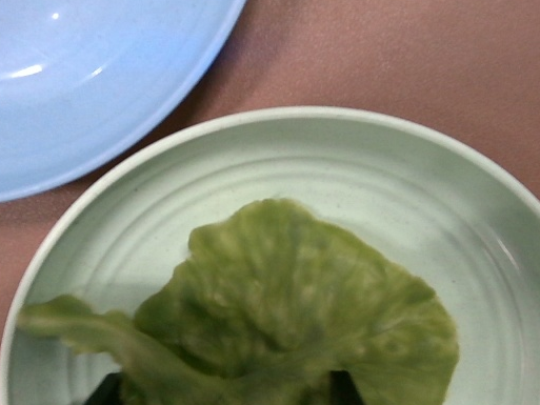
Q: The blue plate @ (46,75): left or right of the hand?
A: left
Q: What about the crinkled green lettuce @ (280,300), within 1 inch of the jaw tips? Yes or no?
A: no
